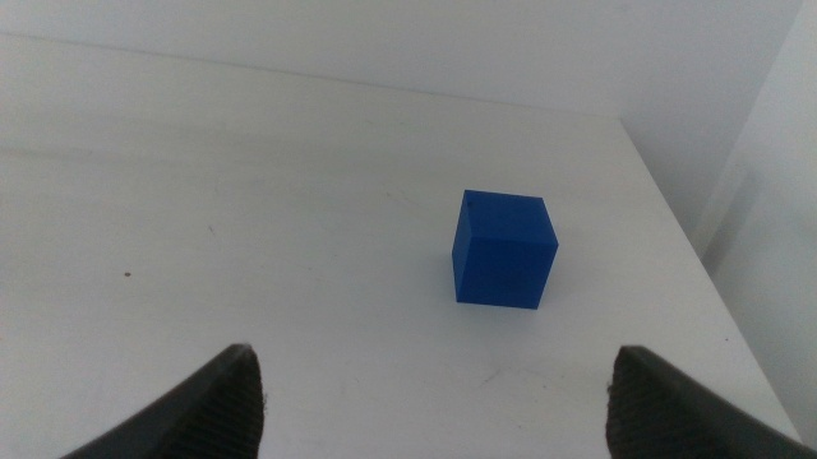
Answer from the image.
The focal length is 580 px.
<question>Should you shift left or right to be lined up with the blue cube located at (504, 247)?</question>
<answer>I'd say right.</answer>
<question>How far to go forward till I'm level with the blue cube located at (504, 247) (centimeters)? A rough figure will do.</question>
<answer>21 cm or so.</answer>
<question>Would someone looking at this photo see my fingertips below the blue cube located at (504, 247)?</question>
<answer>Yes.</answer>
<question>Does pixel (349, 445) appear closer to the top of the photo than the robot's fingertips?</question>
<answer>No.</answer>
